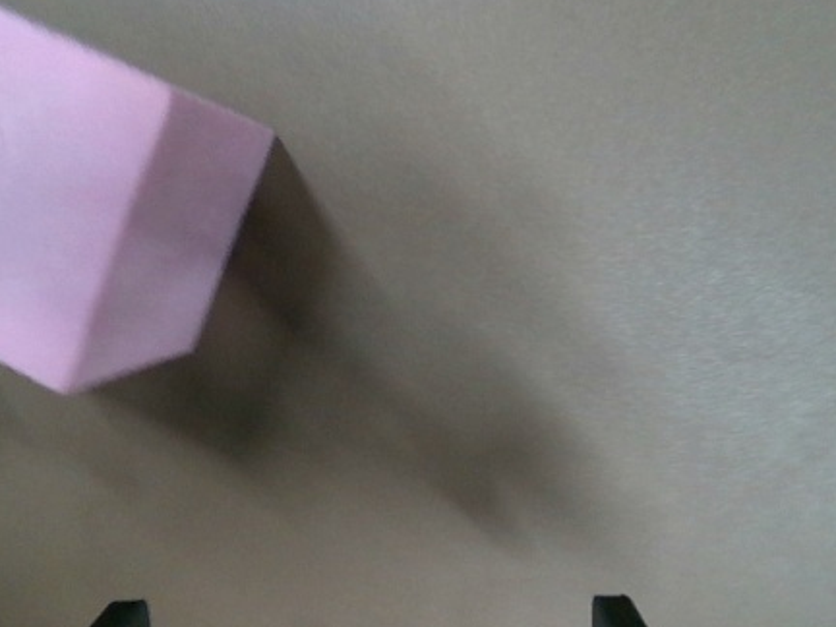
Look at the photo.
### How should I move, left or right, to get my gripper in line with the pink block?
a) right
b) left
b) left

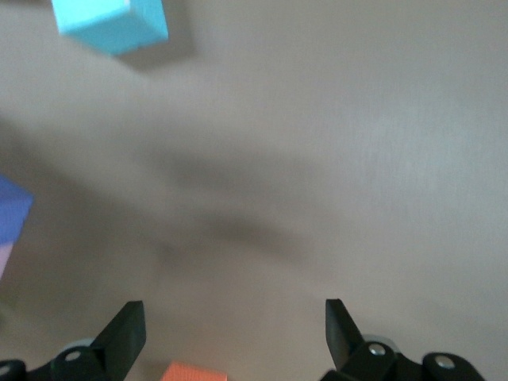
### How should I move, left or right, to get my gripper in line with the blue block located at <113, 27>?
a) right
b) left
b) left

